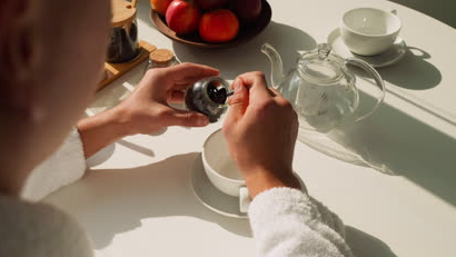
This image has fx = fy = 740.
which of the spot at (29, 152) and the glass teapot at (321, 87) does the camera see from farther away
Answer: The glass teapot at (321, 87), it's more distant.
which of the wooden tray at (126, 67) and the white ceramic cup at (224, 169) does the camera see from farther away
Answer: The wooden tray, it's more distant.
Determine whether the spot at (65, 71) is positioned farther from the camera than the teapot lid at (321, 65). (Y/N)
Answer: N.
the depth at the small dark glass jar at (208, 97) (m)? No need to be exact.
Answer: Roughly 1.04 m from the viewpoint.
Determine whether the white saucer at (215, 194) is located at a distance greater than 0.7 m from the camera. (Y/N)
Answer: Y.
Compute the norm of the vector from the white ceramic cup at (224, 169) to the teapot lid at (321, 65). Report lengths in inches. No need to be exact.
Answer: Best guess: 8 in.
